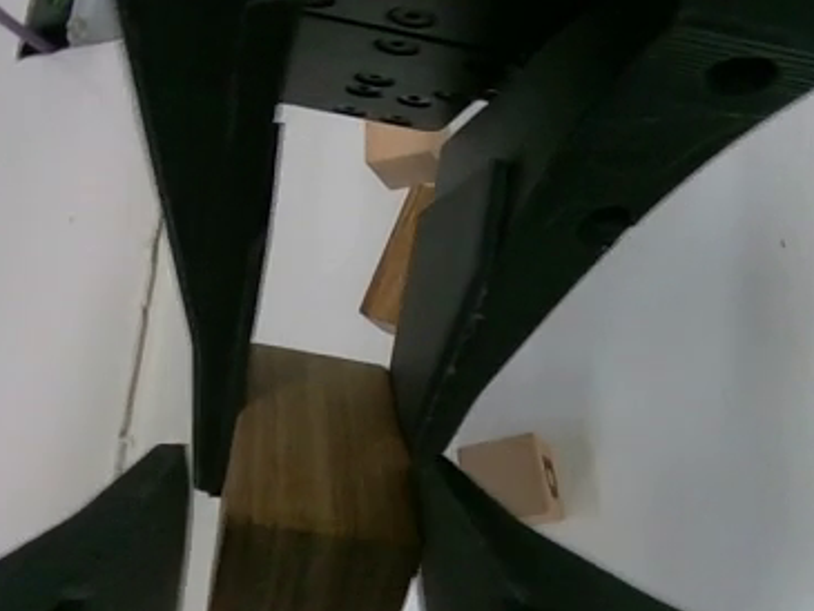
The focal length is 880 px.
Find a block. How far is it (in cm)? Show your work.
Pixel: (320, 547)
Endpoints: (224, 500), (416, 527)
Apparent size = √((416 − 224)² + (527 − 500)²) = 194 px
True size ≈ 2.9 cm
Distance from the camera = focal length × true size ÷ apparent size = 880 × 2.9 ÷ 194 = 13.2 cm
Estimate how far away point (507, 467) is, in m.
0.316
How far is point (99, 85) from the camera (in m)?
0.496
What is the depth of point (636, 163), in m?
0.113
